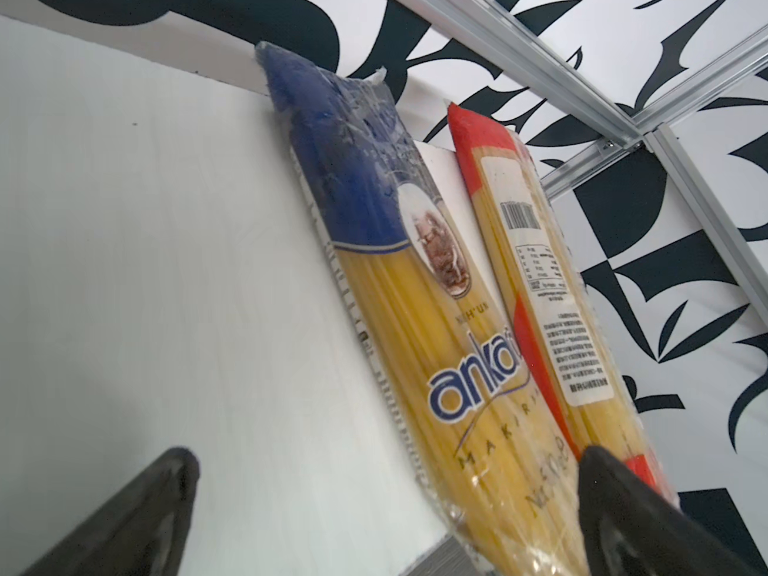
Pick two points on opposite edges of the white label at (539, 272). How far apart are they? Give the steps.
True size ≈ 16.0 cm
Edges: (492, 156), (592, 402)
Size in the image = sqrt((592 - 492)^2 + (402 - 156)^2) = 266 px
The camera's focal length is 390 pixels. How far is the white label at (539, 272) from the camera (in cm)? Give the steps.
Depth = focal length * true size / size in the image = 390 * 16.0 / 266 = 23.5 cm
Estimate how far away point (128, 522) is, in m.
0.077
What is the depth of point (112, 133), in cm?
13.5
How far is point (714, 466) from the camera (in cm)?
54.6
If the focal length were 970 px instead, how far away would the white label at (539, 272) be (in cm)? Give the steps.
Depth = focal length * true size / size in the image = 970 * 16.0 / 266 = 58.3 cm
